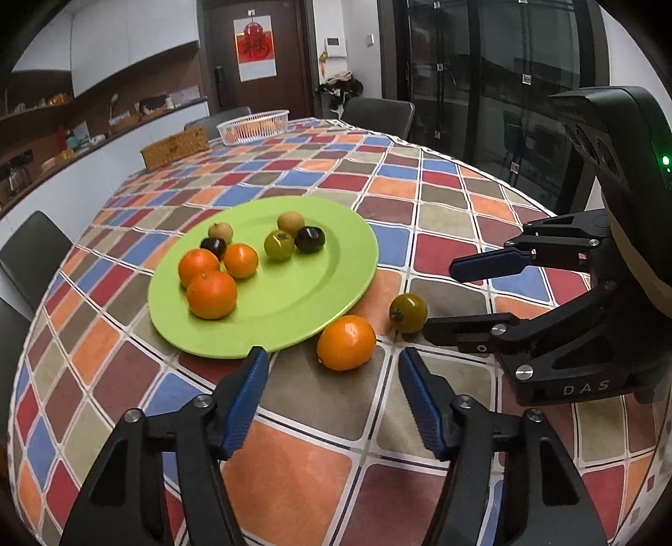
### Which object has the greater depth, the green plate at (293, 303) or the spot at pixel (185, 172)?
The spot at pixel (185, 172).

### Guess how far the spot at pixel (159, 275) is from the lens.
0.216 m.

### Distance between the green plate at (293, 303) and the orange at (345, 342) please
0.067 m.

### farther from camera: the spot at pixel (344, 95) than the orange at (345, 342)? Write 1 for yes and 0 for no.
1

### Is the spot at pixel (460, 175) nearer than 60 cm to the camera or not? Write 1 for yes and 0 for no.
1

